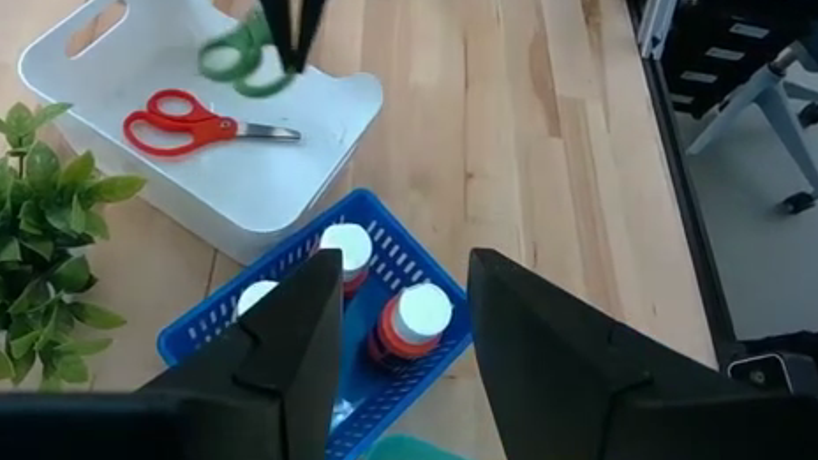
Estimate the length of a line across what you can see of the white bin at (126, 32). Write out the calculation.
True size ≈ 20.1 cm
Edge pixels: (68, 17), (328, 183)
Apparent size = √((328 - 68)² + (183 - 17)²) = 308 px
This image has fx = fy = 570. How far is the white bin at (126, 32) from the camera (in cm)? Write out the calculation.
Distance from the camera = focal length · true size / apparent size = 570 · 20.1 / 308 = 37.2 cm
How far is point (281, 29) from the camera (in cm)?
29.5
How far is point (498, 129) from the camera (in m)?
0.48
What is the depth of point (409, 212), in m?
0.42
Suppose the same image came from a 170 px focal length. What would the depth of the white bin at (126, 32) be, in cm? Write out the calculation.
Distance from the camera = focal length · true size / apparent size = 170 · 20.1 / 308 = 11.1 cm
